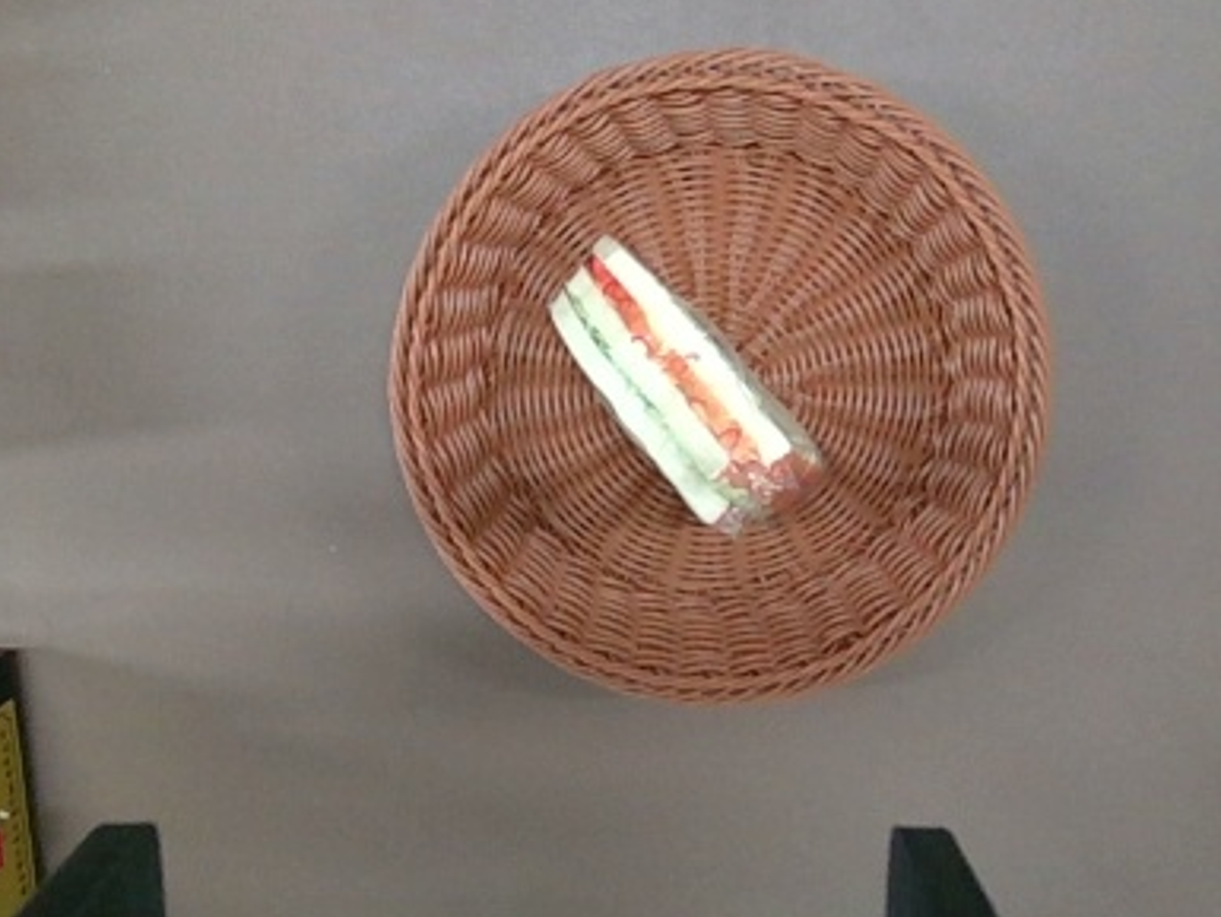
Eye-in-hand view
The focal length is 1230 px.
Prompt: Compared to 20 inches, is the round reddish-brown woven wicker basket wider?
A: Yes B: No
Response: B

